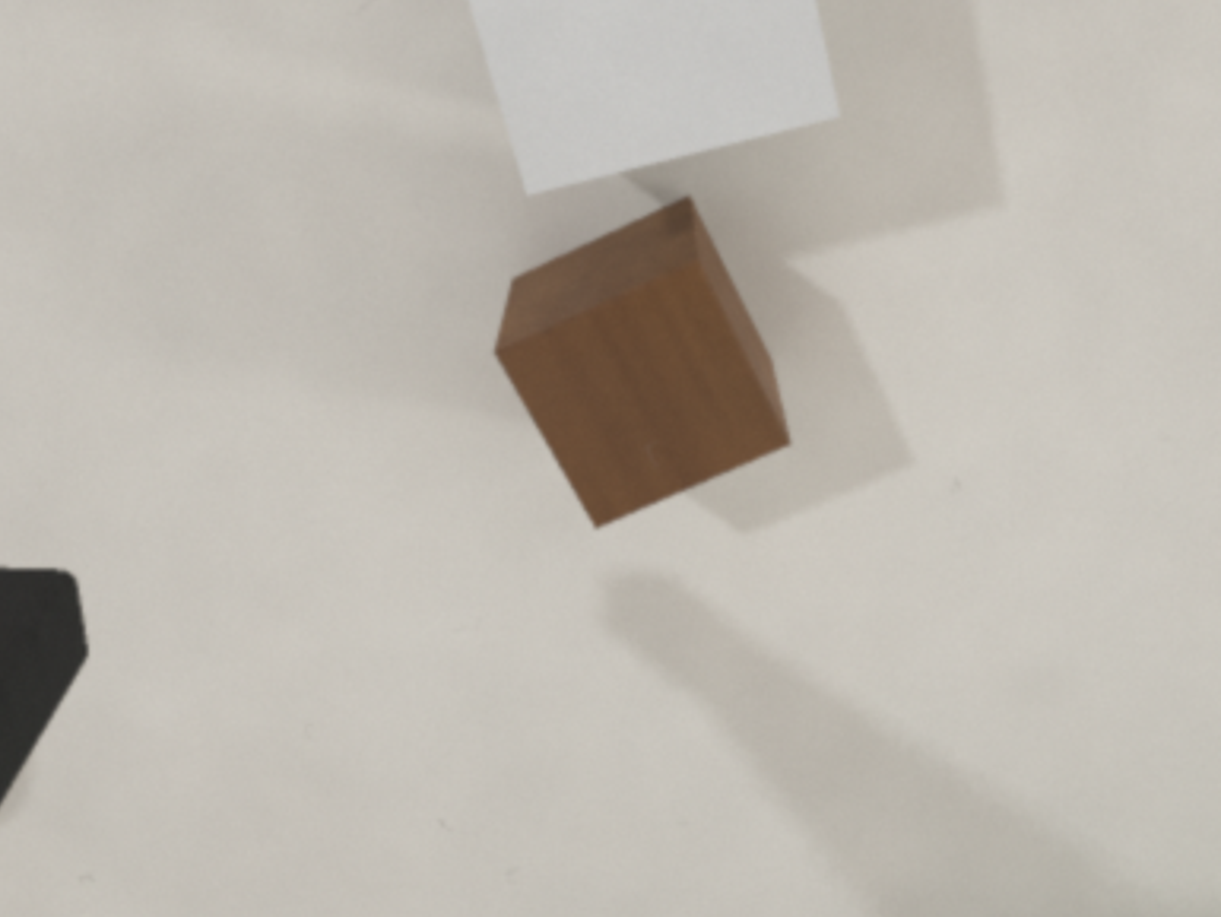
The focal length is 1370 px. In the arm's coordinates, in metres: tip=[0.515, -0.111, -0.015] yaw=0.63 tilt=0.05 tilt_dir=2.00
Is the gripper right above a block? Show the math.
Block: pixel (642, 363)
Where the gripper would land: (715, 425)
Error right in the picture ≈ -0.008 m
Error up in the picture ≈ 0.007 m
Picture right, in the arm's axes = (cos(yaw), sin(yaw)) = (cos(0.63), sin(0.63)) = (0.808, 0.589)
Picture up, in the arm's axes = (-sin(yaw), cos(yaw)) = (-0.589, 0.808)
Move = error right * picture right + error up * picture up = -0.008 * (0.808, 0.589) + 0.007 * (-0.589, 0.808) = (-0.011, 0.001) m
Target = tip + move = (0.515, -0.111) + (-0.011, 0.001) = (0.504, -0.110) m
Distance to move = sqrt((-0.011)^2 + 0.001^2) = 0.011 m
Lined up (within 0.02 m)? 0.011 < 0.02, so yes
